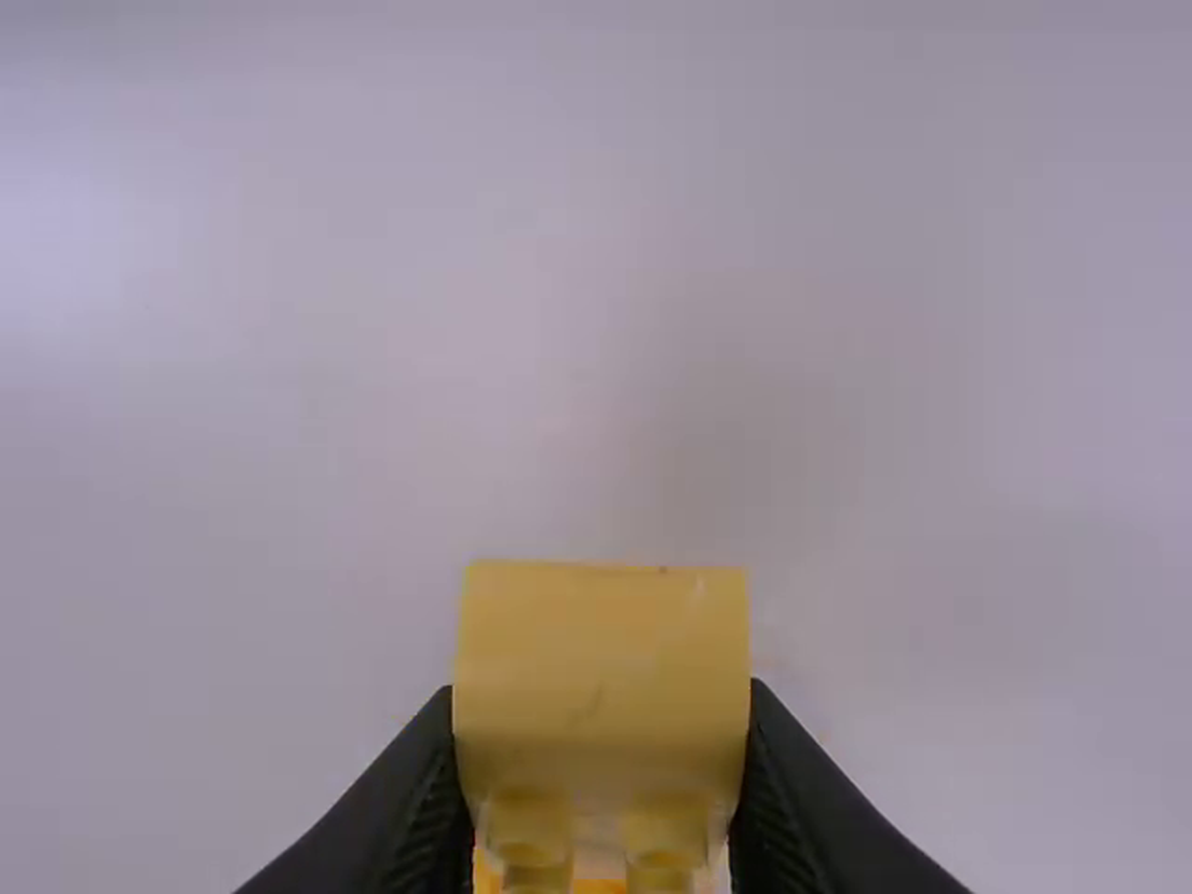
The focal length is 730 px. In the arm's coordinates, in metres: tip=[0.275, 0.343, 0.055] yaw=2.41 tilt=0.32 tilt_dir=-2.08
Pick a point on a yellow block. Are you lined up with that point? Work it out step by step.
Yellow block: at (600, 673)
Going straight down, the gripper lands at: (603, 723)
Gap right in the picture ≈ 0.001 m
Gap up in the picture ≈ 0.014 m
Picture right, in the arm's axes = (cos(yaw), sin(yaw)) = (cos(2.41), sin(2.41)) = (-0.744, 0.668)
Picture up, in the arm's axes = (-sin(yaw), cos(yaw)) = (-0.668, -0.744)
Move = gap right × picture right + gap up × picture up = 0.001 × (-0.744, 0.668) + 0.014 × (-0.668, -0.744) = (-0.010, -0.010) m
Target = tip + move = (0.275, 0.343) + (-0.010, -0.010) = (0.265, 0.333) m
Distance to move = √((-0.010)² + (-0.010)²) = 0.014 m
Lined up (within 0.02 m)? 0.014 < 0.02, so yes
